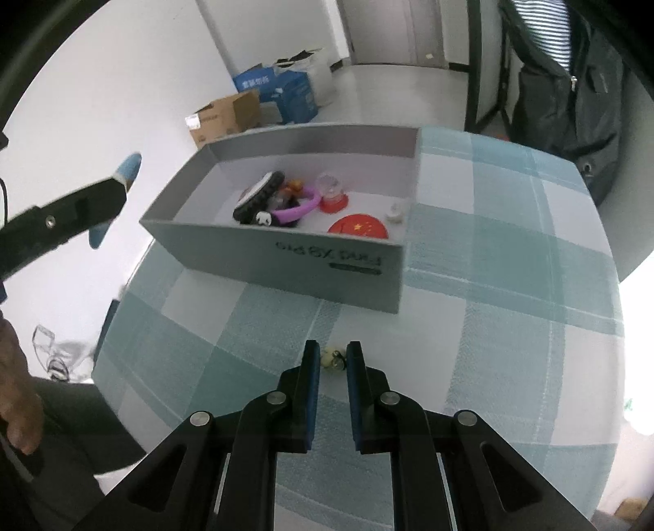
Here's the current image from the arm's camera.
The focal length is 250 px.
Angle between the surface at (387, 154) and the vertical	4°
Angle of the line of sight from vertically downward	35°
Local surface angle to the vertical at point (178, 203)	1°
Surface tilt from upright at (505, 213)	90°
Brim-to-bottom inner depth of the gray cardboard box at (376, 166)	60 millimeters
